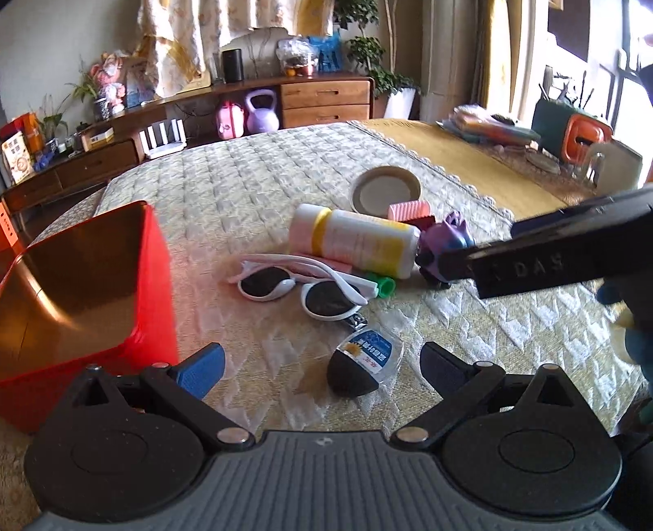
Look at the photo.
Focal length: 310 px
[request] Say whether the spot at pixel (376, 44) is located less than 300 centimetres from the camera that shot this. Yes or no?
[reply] Yes
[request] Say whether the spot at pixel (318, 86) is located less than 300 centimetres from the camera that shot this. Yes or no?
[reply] Yes
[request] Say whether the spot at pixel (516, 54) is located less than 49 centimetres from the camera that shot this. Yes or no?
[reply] No
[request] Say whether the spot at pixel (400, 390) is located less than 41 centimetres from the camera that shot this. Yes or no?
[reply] Yes
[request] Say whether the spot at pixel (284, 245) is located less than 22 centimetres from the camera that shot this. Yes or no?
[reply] No
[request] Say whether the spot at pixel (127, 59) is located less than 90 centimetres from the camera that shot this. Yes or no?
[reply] No
